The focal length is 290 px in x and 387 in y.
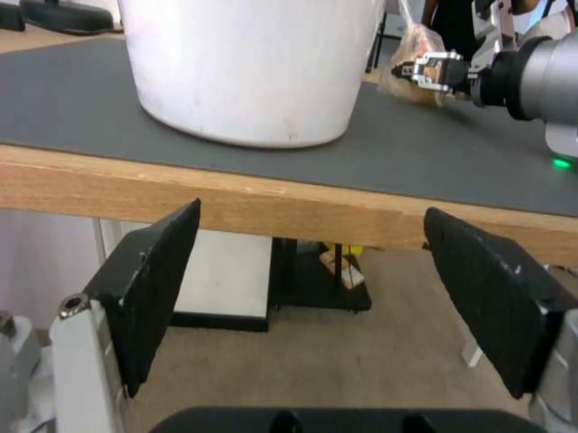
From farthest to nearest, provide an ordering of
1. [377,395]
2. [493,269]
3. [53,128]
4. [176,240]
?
[377,395]
[53,128]
[176,240]
[493,269]

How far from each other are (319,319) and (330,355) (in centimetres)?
13.7

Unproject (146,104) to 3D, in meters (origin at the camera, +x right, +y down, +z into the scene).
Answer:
(-0.113, -0.066, 0.230)

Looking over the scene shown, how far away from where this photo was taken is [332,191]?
0.625 feet

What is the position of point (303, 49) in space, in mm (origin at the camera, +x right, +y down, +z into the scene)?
(10, -81, 189)

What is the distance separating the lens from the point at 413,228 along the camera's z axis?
7.49 inches

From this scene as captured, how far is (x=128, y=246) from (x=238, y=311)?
1030 mm

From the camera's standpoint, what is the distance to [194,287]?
1.034 metres

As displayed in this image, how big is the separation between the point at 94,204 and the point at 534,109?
1.340 ft

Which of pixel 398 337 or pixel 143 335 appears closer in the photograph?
pixel 143 335

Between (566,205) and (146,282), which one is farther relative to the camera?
(566,205)

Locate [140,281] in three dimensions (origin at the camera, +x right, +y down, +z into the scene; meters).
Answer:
(-0.044, 0.014, 0.086)

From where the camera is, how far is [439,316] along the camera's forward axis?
1.296 metres

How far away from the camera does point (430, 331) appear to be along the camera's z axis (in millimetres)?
1223

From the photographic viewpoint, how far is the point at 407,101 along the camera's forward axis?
45.3 centimetres

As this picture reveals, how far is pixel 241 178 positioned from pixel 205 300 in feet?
3.107

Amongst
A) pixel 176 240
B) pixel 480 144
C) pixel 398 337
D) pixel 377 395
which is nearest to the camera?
pixel 176 240

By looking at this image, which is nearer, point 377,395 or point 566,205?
point 566,205

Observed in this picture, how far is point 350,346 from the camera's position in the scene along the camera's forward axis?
110.6cm

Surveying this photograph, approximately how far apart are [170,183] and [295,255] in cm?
110.6

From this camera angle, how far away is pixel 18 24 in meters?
0.431

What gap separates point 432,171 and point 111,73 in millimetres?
343

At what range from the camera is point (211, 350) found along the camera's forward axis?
1.009 metres
